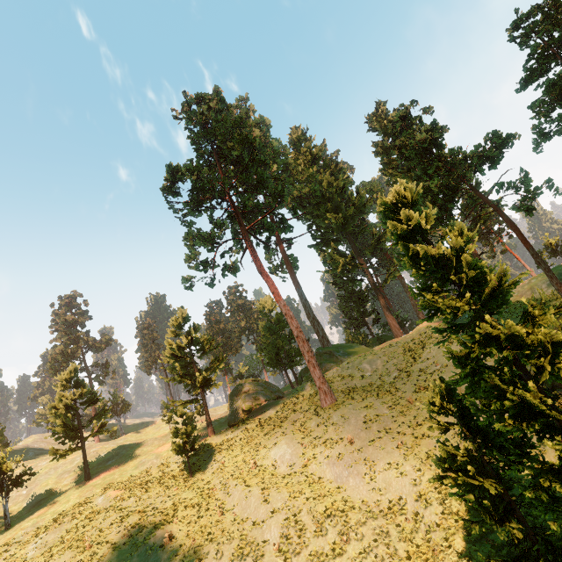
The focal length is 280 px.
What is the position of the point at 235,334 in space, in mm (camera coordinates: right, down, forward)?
(-11235, 13199, 69812)

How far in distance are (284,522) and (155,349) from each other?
5848 cm

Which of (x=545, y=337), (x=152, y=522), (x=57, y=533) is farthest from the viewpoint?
(x=57, y=533)

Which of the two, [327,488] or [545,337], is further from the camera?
[327,488]

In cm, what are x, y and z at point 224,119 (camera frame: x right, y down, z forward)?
(-801, -2279, 3975)

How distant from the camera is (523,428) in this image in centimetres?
804

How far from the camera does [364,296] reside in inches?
2350

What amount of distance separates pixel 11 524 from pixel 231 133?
167ft

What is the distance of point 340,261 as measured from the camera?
149 feet

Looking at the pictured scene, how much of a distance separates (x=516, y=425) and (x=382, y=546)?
1292 cm

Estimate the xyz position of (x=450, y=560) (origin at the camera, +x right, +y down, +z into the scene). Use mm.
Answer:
(8229, 13546, 13609)

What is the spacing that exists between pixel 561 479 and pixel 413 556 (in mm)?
10982

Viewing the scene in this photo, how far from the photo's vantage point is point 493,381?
8812 millimetres

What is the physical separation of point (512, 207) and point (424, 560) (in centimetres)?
2476

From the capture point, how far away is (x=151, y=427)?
200 ft

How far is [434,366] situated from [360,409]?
27.9 ft

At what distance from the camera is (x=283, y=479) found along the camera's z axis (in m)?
21.8

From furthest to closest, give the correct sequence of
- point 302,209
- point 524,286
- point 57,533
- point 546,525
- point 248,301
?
point 248,301 > point 302,209 > point 524,286 > point 57,533 > point 546,525

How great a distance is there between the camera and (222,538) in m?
18.2

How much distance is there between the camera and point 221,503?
21391 mm

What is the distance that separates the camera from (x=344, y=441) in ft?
76.2

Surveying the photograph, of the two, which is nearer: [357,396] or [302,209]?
[357,396]

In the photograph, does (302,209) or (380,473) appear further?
(302,209)
